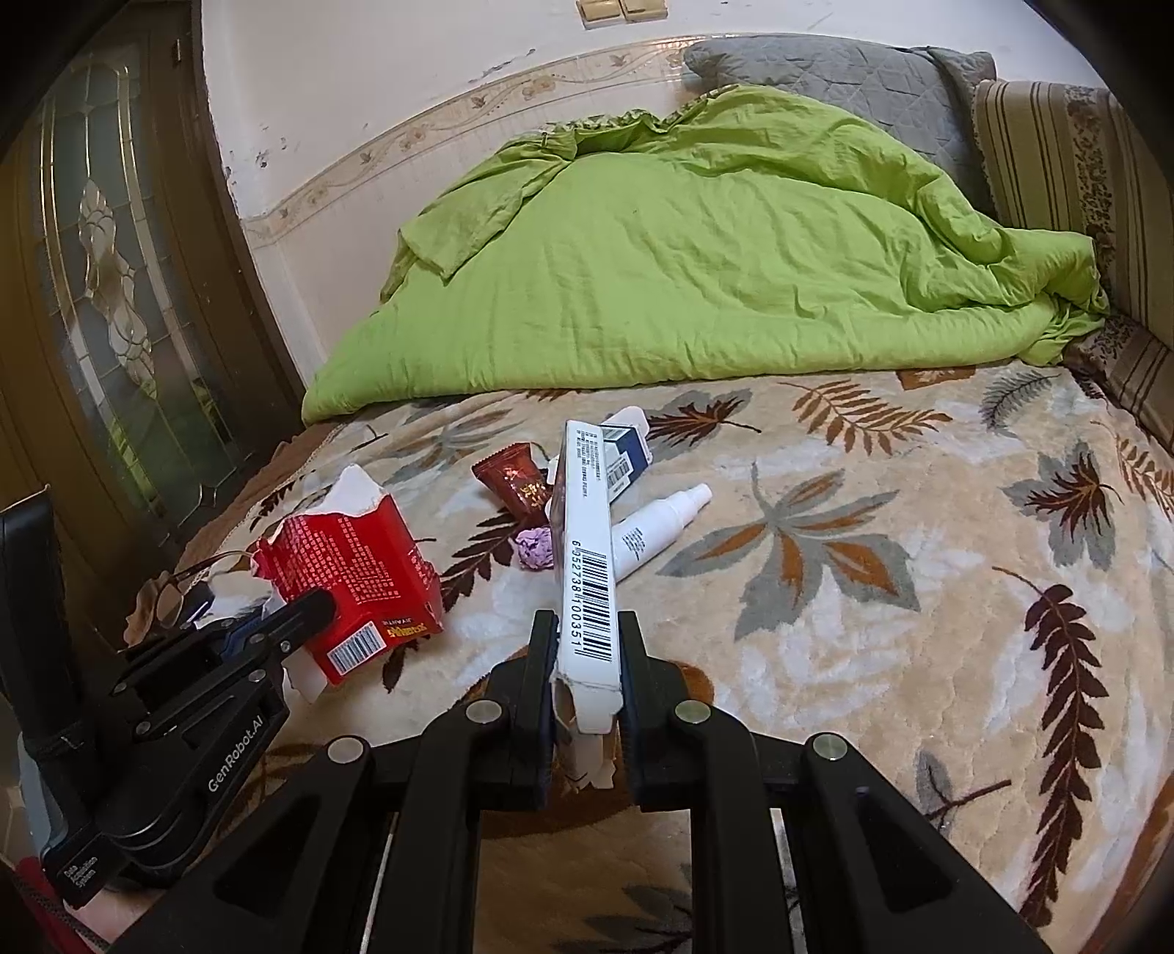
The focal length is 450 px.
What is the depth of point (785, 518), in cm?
27.5
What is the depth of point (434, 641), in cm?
25.8
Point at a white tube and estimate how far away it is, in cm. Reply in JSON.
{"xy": [642, 534], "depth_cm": 26.6}
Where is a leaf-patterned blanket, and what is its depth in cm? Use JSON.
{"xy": [919, 564], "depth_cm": 21.0}
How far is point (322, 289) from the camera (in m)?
0.936
